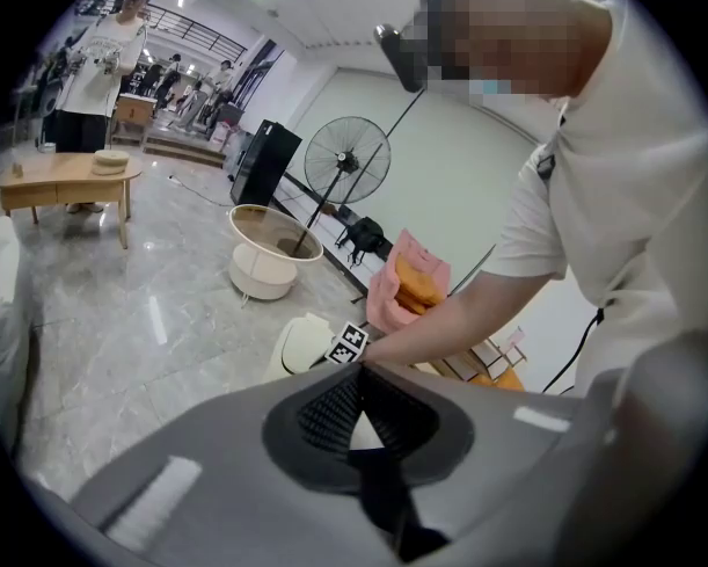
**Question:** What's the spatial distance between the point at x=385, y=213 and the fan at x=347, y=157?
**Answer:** 0.86 m

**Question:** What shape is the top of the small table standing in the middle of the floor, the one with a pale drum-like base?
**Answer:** The tabletop is round.

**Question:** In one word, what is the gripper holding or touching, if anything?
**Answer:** Unclear

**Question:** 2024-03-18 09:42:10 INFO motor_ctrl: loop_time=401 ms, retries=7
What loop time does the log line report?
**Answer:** The log line reports a loop time of 401 ms.

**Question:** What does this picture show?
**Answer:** A fisheye view of a bright indoor room with a shiny tiled floor, where a person in a white T-shirt leans in close on the right and furniture and other people can be seen further back.

